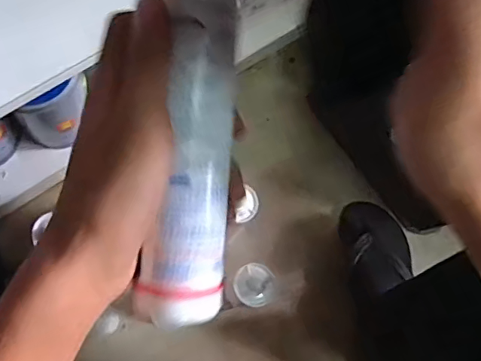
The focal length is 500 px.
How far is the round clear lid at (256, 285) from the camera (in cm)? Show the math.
Endpoints: (253, 262), (253, 308)
Actual size: about 5.2 cm
Apparent size = 308 - 262 = 46 px
Depth = focal length * actual size / apparent size = 500 * 5.2 / 46 = 56.5 cm
